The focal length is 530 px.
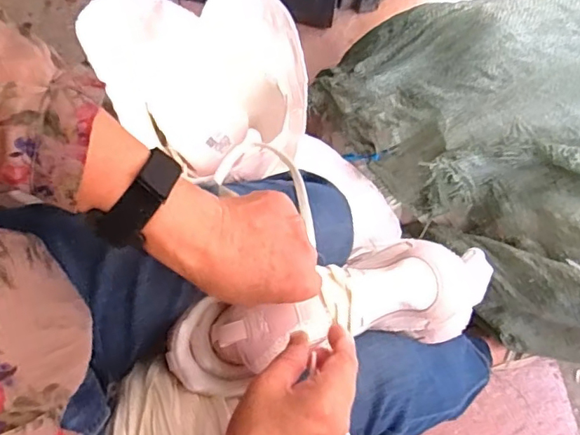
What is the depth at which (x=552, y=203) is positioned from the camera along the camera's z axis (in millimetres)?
684

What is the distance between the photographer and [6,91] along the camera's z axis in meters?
0.259

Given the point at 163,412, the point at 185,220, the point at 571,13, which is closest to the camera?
the point at 185,220

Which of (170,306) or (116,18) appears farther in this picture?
(116,18)

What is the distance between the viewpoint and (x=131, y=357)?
0.448 m

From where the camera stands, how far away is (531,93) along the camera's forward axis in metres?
0.677

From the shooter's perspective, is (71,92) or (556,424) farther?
(556,424)

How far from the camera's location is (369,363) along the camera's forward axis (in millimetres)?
450

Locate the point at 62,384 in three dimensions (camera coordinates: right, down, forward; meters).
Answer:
(-0.125, 0.092, 0.294)

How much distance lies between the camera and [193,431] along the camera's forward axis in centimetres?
40.6

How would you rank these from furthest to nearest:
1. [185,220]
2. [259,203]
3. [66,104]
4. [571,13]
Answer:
[571,13], [259,203], [185,220], [66,104]

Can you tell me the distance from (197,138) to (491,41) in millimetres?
412

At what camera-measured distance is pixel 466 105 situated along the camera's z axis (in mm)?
701

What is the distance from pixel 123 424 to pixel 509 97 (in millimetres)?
585

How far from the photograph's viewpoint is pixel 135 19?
0.497 m

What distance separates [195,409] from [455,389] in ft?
0.984

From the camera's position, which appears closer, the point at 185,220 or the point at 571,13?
the point at 185,220

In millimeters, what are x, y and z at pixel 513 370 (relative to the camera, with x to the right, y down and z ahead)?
(363, 247, 863)

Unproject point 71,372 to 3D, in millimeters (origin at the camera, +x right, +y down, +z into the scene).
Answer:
(-125, 88, 304)

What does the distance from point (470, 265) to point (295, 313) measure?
0.325 meters

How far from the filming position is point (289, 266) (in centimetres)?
34.2

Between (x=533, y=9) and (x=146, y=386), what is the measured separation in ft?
2.127

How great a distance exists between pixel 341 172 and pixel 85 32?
1.384 ft
